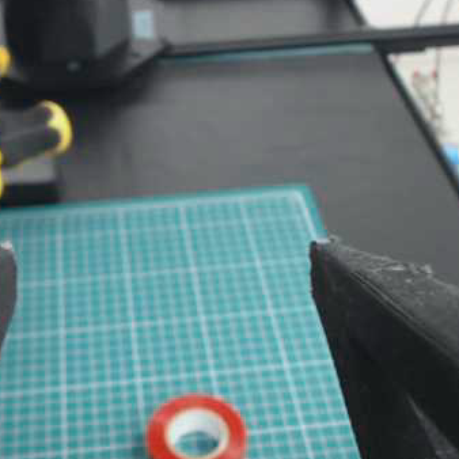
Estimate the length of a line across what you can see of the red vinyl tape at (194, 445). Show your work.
True span ≈ 5.9 cm
Edges: (147, 445), (246, 445)
Span in pixels = 246 - 147 = 99 px
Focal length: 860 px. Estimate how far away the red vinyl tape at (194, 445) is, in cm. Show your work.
Depth = focal length × true span / span in pixels = 860 × 5.9 / 99 = 51.3 cm
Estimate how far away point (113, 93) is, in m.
0.856
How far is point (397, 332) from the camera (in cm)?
11.1
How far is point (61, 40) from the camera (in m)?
0.840
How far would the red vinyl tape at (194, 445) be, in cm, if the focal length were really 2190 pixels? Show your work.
Depth = focal length × true span / span in pixels = 2190 × 5.9 / 99 = 130.5 cm
